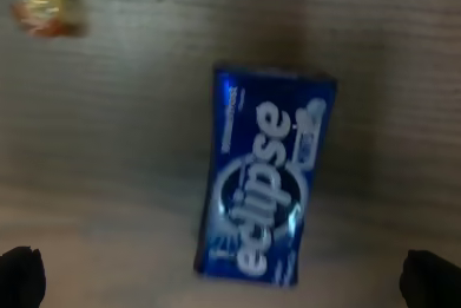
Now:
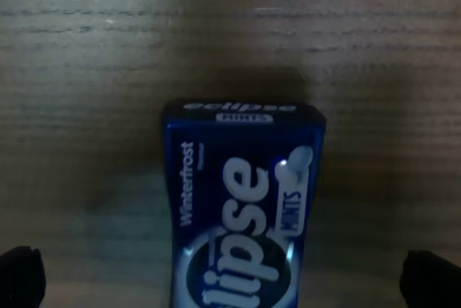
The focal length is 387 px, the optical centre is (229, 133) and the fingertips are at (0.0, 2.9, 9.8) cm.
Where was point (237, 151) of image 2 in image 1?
[269, 97]
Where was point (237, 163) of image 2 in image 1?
[268, 106]
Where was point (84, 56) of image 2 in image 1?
[156, 21]
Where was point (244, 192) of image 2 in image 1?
[271, 129]
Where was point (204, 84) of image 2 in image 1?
[244, 50]
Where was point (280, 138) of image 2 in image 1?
[301, 90]
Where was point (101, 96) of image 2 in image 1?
[165, 53]
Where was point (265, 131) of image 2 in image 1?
[292, 84]
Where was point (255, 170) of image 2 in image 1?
[281, 113]
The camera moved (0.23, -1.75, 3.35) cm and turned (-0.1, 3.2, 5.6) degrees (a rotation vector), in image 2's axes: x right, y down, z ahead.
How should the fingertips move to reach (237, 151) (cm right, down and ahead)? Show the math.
In image 1: (269, 97)
Lens distortion: small
With the camera's turn undone = (269, 97) rotated by (0.1, -3.2, -5.6) degrees = (244, 94)
Parallax in y = 94 - 151 = -57 px
Pixels from centre = 94 - 133 = -39 px
Depth = (focal length * move down - pixels from centre * move ahead) / parallax = (387 * (-1.75) - (-39) * 3.35) / (-57) = (-677.25 - (-130.65)) / (-57) = -546.6 / (-57) = 9.6 cm
Right of the camera = (x - centre x) * depth / focal length = (237 - 229) * 9.6 / 387 = 0.2 cm
Down from the camera = (y - centre y) * depth / focal length = (151 - 133) * 9.6 / 387 = 0.4 cm
Offset = (right, down, depth) - fingertips = (0.2, 0.4, 9.6) - (0.0, 2.9, 9.8) = (0.2, -2.5, -0.2) cm
Would closing now pinch that exact spot? no
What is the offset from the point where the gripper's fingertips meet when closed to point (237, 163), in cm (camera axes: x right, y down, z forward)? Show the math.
In image 1: (268, 106)
Lens distortion: small
With the camera's turn undone = (268, 106) rotated by (0.1, -3.2, -5.6) degrees = (243, 103)
Parallax in y = 103 - 163 = -60 px
Pixels from centre = 103 - 133 = -30 px
Depth = (focal length * move down - pixels from centre * move ahead) / parallax = (387 * (-1.75) - (-30) * 3.35) / (-60) = (-677.25 - (-100.5)) / (-60) = -576.75 / (-60) = 9.6 cm
Right of the camera = (x - centre x) * depth / focal length = (237 - 229) * 9.6 / 387 = 0.2 cm
Down from the camera = (y - centre y) * depth / focal length = (163 - 133) * 9.6 / 387 = 0.7 cm
Offset = (right, down, depth) - fingertips = (0.2, 0.7, 9.6) - (0.0, 2.9, 9.8) = (0.2, -2.2, -0.2) cm
Would closing now pinch that exact spot? no
